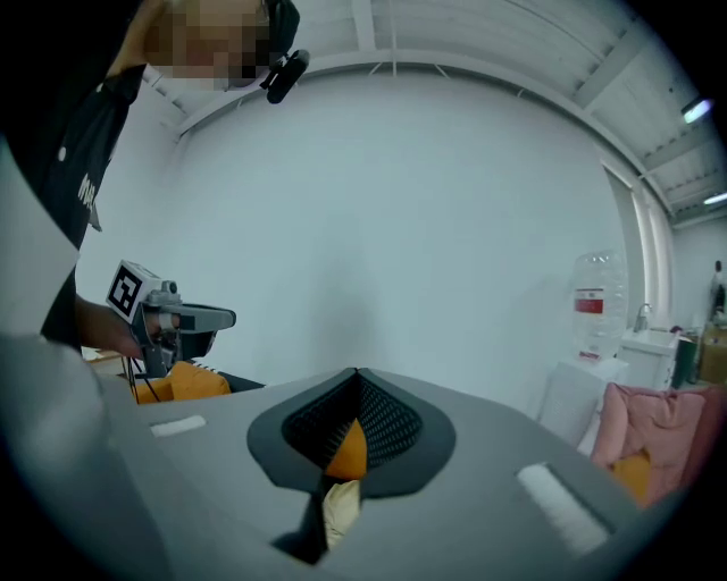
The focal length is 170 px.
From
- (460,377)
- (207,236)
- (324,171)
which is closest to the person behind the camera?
(460,377)

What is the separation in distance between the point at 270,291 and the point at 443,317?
2.589 feet

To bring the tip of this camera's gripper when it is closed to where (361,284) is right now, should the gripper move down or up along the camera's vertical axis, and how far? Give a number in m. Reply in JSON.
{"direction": "up", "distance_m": 0.071}

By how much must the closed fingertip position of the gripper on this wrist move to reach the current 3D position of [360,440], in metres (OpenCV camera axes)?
(-0.003, 0.509, 0.403)

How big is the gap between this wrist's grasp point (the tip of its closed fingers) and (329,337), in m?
0.65

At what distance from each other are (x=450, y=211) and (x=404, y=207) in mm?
204

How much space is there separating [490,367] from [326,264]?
86.5cm

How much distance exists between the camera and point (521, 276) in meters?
0.62

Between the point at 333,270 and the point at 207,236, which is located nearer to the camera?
the point at 333,270

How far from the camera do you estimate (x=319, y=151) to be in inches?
29.84

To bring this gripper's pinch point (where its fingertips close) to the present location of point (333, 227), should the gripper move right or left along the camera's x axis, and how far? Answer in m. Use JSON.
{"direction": "left", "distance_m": 0.127}

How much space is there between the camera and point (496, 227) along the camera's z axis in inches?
25.25

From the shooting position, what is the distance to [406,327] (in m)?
0.68

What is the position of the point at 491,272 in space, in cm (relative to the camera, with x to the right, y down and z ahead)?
(55.4, -6.8, 64.3)

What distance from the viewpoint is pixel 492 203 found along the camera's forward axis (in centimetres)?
64.4

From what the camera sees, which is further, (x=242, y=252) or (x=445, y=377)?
(x=242, y=252)

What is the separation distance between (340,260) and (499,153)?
1035 millimetres

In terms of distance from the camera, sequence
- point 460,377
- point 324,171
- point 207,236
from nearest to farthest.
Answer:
point 460,377, point 324,171, point 207,236

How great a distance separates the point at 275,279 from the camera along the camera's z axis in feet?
2.51

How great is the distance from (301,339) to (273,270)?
0.36m

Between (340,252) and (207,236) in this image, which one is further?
(207,236)

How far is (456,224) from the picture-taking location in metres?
0.67

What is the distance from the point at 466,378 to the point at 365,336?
1.602 ft

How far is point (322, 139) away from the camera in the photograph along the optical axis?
0.76 metres

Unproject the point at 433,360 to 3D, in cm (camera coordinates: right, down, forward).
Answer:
(29.3, 30.2, 66.1)

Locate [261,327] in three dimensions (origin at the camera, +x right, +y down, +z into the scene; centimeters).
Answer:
(-50.1, 19.2, 76.5)

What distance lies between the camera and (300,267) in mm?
751
